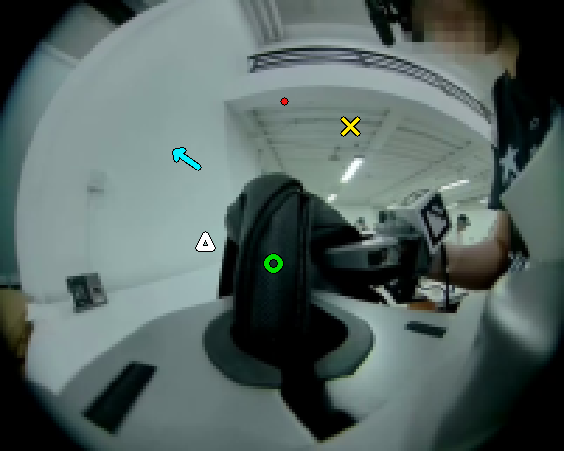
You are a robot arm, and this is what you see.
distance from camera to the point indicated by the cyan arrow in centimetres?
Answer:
The camera sees the point indicated by the cyan arrow at a depth of 69.4 cm.
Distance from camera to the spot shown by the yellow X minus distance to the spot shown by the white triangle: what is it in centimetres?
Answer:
The extra depth of the spot shown by the yellow X over the spot shown by the white triangle is 60.8 cm.
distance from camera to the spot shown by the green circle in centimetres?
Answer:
From the viewpoint of this photo, the spot shown by the green circle is 5.6 cm away.
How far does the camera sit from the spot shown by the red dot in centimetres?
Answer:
The image puts the spot shown by the red dot at a depth of 115.0 cm.
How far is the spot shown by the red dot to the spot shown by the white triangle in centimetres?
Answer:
Measured in 3D, the distance from the spot shown by the red dot to the spot shown by the white triangle is 165.2 cm.
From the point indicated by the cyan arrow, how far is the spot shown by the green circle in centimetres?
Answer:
In the real scene, the point indicated by the cyan arrow and the spot shown by the green circle are separated by 110.0 cm, point to point.
